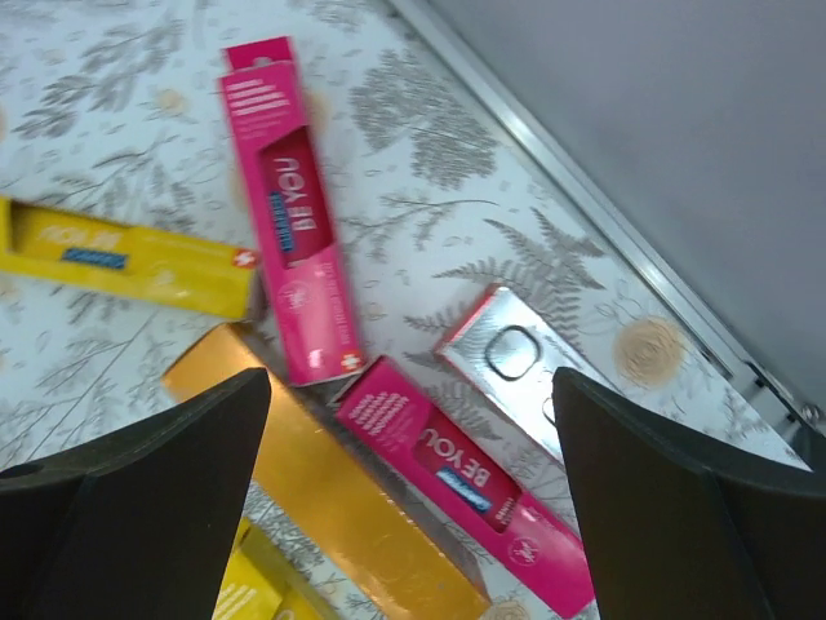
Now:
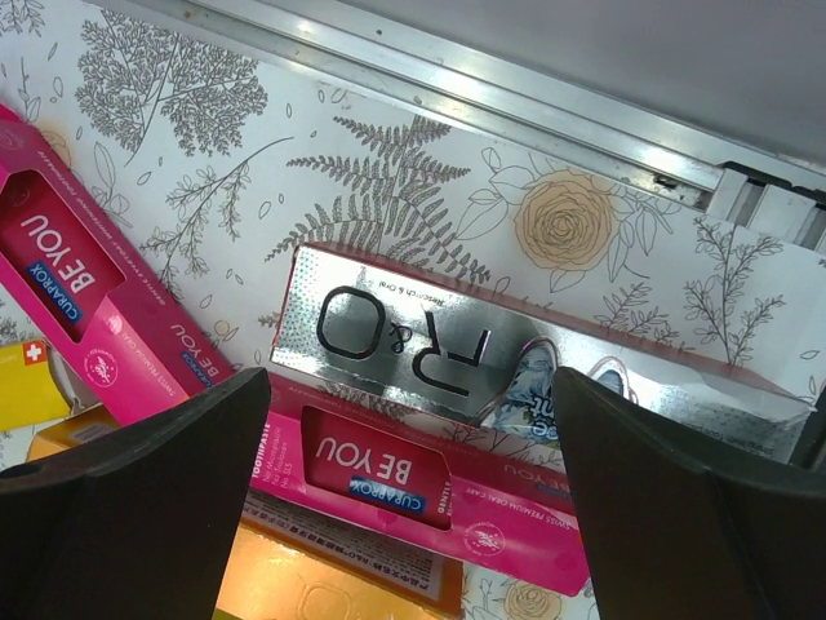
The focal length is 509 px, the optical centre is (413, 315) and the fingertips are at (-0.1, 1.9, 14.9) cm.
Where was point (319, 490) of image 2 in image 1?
[417, 465]
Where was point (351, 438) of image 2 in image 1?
[450, 436]
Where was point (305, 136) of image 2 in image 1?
[506, 208]
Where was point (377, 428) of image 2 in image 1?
[470, 436]
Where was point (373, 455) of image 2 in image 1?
[463, 456]
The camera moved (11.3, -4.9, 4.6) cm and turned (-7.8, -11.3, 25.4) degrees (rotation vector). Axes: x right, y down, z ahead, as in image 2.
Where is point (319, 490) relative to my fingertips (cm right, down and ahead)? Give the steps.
Match in image 1: (417, 465)
Lens distortion: small
Without the rotation = (417, 465) rotated by (7.8, 11.3, -25.4) degrees = (564, 360)
Disparity in x = 564 - 319 = 245 px
Pixels from centre = 564 - 413 = 151 px
Depth = (focal length * move right - pixels from centre * move ahead) / disparity = (509 * 11.3 - 151 * 4.6) / 245 = (5751.7 - 694.6) / 245 = 5057.1 / 245 = 20.6 cm
Right of the camera = (x - centre x) * depth / focal length = (319 - 413) * 20.6 / 509 = -3.8 cm
Down from the camera = (y - centre y) * depth / focal length = (490 - 315) * 20.6 / 509 = 7.1 cm
From the fingertips = (right, down, depth) - fingertips = (-3.8, 7.1, 20.6) - (-0.1, 1.9, 14.9) = (-3.7, 5.2, 5.7) cm
Between the fingers? no
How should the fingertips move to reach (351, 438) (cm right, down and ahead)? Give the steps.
Match in image 1: (450, 436)
Lens distortion: small
Without the rotation = (450, 436) rotated by (7.8, 11.3, -25.4) degrees = (584, 320)
Disparity in x = 584 - 351 = 233 px
Pixels from centre = 584 - 413 = 171 px
Depth = (focal length * move right - pixels from centre * move ahead) / disparity = (509 * 11.3 - 171 * 4.6) / 233 = (5751.7 - 786.6) / 233 = 4965.1 / 233 = 21.3 cm
Right of the camera = (x - centre x) * depth / focal length = (351 - 413) * 21.3 / 509 = -2.6 cm
Down from the camera = (y - centre y) * depth / focal length = (438 - 315) * 21.3 / 509 = 5.1 cm
From the fingertips = (right, down, depth) - fingertips = (-2.6, 5.1, 21.3) - (-0.1, 1.9, 14.9) = (-2.5, 3.2, 6.4) cm
Between the fingers? no
